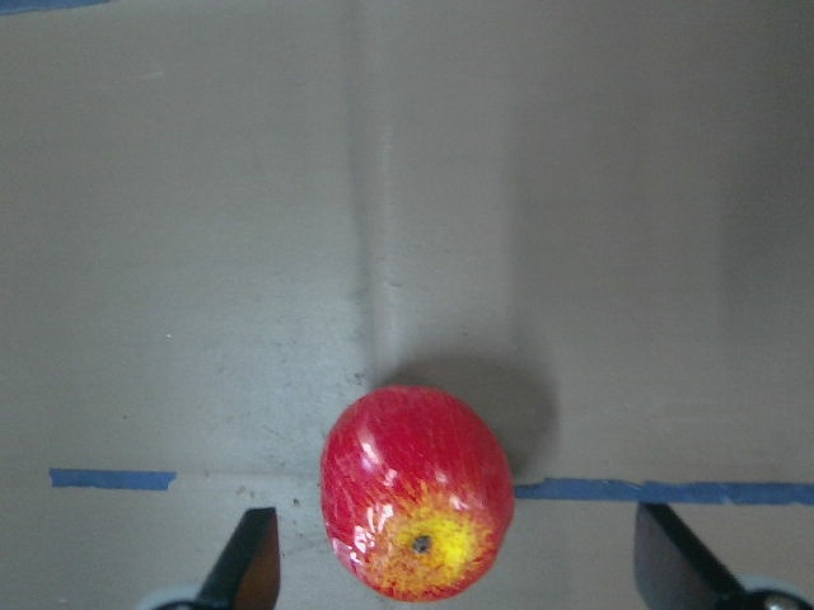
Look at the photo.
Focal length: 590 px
How much reach is still needed along the approach axis to get level with the apple? Answer in metres. Return JSON.
=> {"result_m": 0.048}
From the jaws, how far left or right is the apple? Answer in metres. Return JSON. Positive means right.
=> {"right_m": -0.010}
